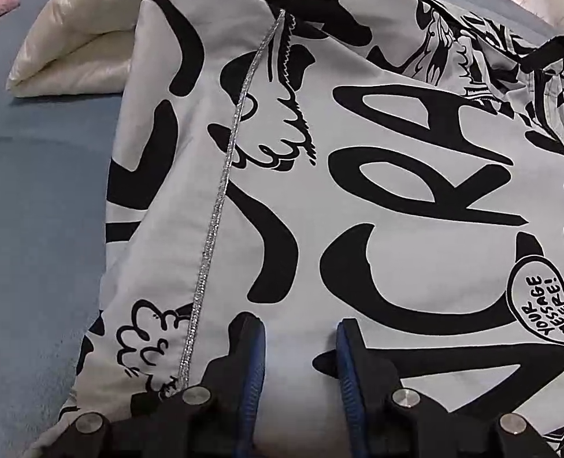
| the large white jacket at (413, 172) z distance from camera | 16.8 cm |
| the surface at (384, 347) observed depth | 11.3 cm |
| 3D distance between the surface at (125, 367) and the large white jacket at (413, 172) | 15.0 cm |
